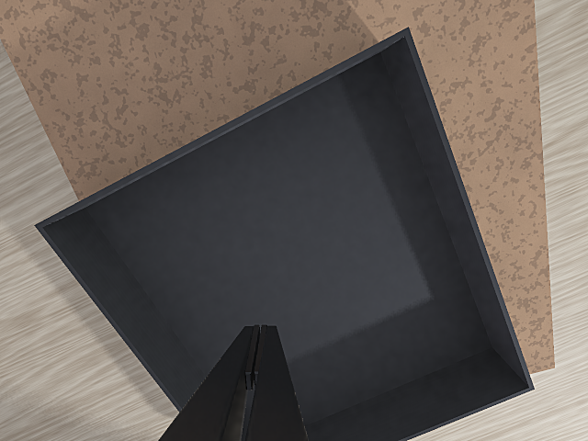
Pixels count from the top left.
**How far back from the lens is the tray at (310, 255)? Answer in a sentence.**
The tray at (310, 255) has a depth from the camera of 259 mm.

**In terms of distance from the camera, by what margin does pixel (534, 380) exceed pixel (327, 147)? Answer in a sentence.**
The front-to-back separation from pixel (327, 147) back to pixel (534, 380) is 73 mm.

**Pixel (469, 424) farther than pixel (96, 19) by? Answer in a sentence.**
The front-to-back separation from pixel (96, 19) back to pixel (469, 424) is 110 mm.

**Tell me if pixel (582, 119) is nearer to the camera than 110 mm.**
No

